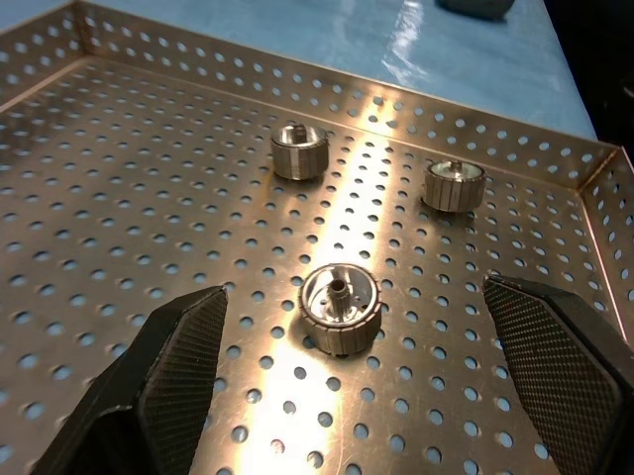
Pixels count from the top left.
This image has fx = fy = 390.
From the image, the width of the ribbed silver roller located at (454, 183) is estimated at 3 centimetres.
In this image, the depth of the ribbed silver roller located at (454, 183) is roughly 22 centimetres.
